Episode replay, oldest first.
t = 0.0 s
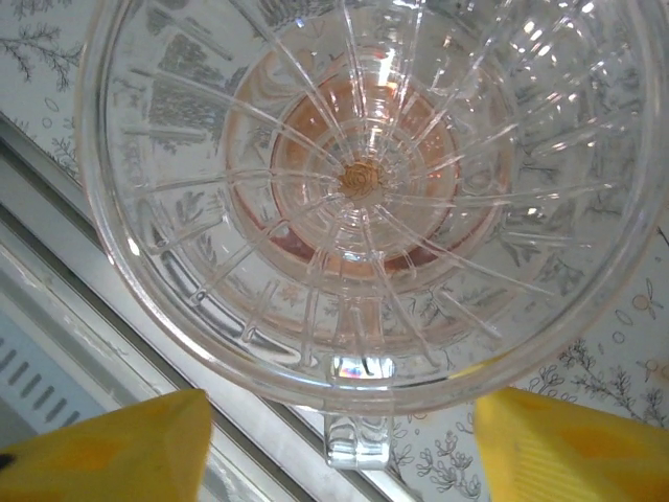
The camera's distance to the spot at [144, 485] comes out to 64 millimeters.
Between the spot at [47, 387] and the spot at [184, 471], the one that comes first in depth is the spot at [184, 471].
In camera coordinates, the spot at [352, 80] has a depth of 148 millimeters.
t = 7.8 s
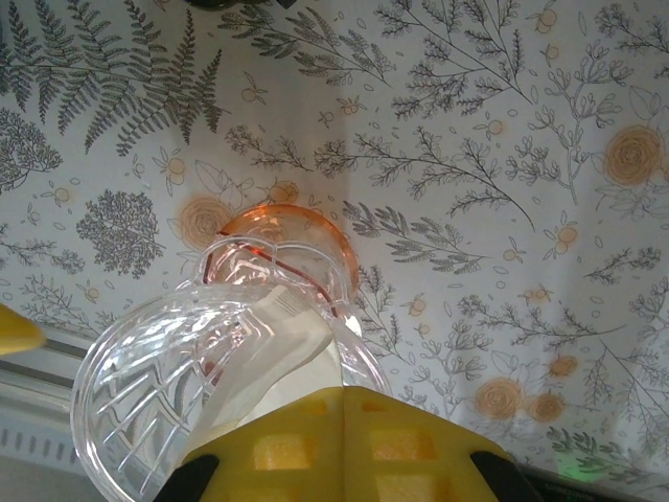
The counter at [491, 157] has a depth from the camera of 271 millimeters.
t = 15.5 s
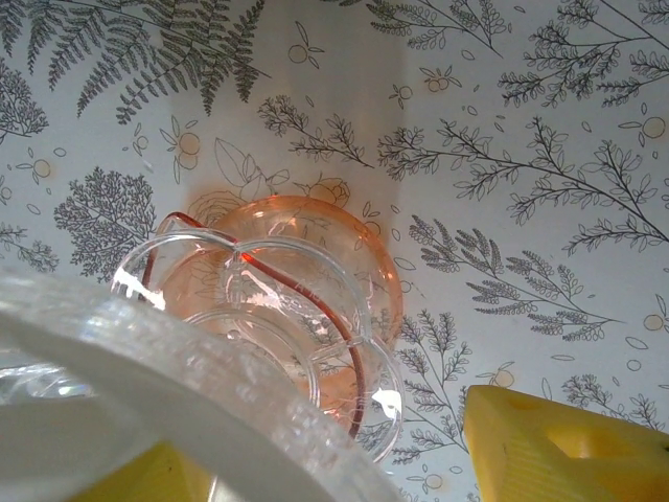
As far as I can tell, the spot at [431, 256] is 196 millimeters from the camera.
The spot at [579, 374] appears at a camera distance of 199 millimeters.
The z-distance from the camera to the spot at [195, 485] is 79 millimeters.
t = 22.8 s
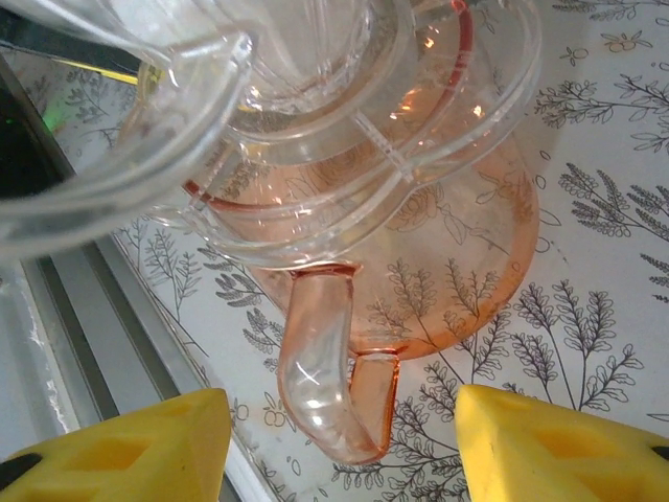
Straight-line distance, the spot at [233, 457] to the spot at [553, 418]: 121 millimeters.
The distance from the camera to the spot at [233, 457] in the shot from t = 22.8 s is 152 millimeters.
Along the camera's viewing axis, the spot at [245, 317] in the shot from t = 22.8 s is 177 millimeters out.
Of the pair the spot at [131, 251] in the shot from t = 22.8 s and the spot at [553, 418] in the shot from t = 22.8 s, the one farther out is the spot at [131, 251] in the shot from t = 22.8 s.
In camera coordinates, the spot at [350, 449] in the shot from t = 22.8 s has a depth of 86 millimeters.
